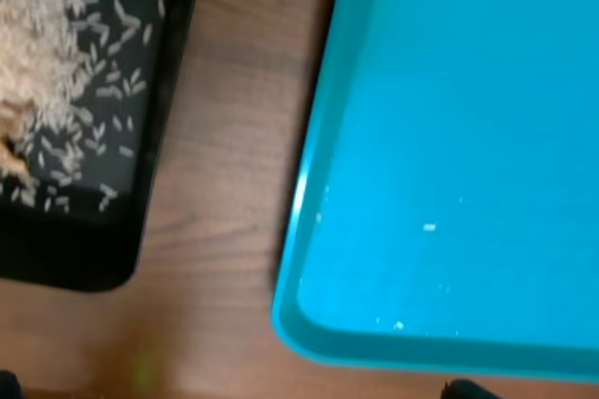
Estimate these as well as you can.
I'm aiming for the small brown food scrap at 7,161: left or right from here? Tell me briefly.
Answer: Left!
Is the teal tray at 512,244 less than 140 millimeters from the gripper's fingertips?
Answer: no
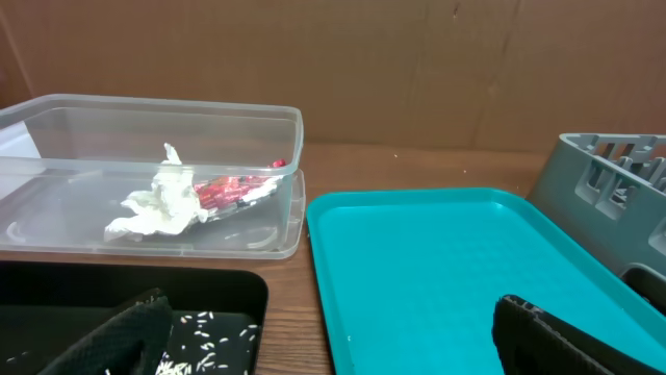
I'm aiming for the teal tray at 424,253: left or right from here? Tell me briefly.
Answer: Right!
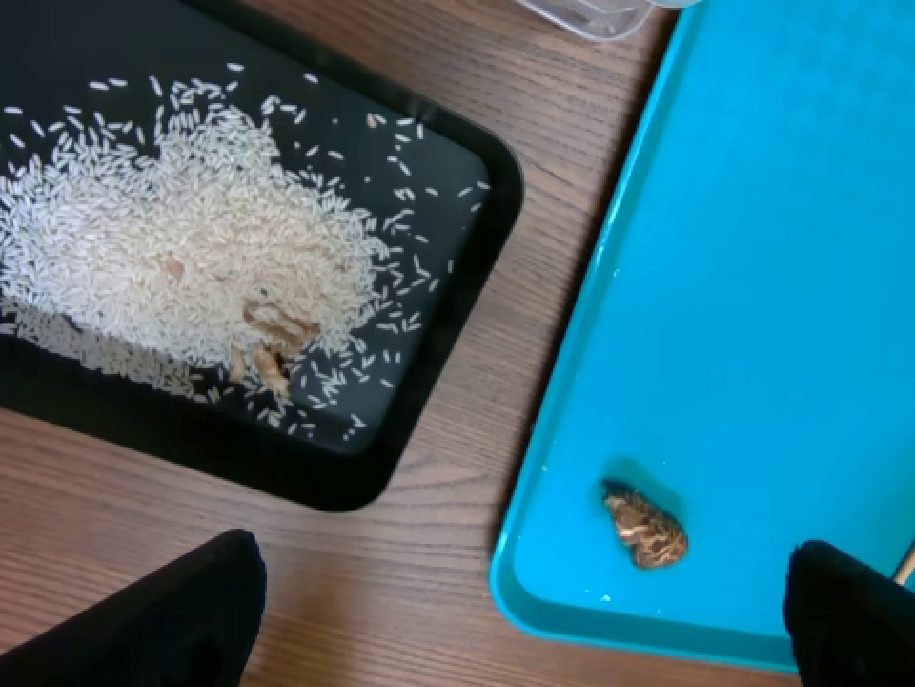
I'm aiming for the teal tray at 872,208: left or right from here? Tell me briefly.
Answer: Right!
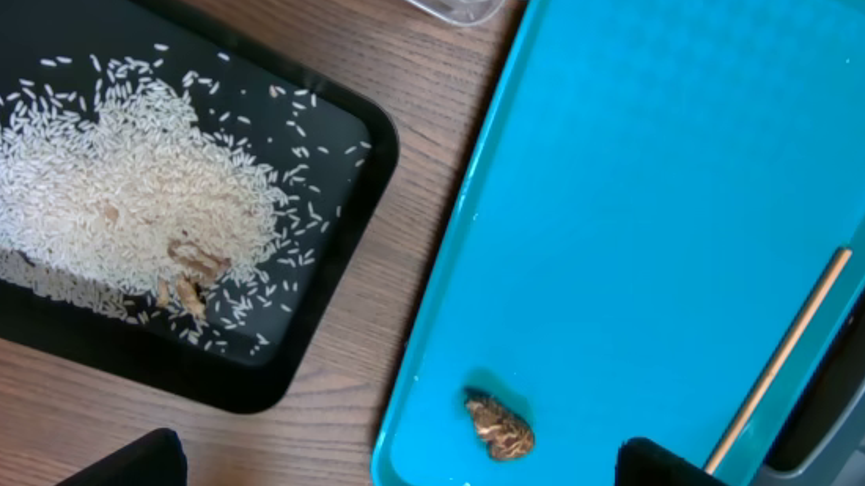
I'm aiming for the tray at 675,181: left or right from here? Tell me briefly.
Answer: Right!
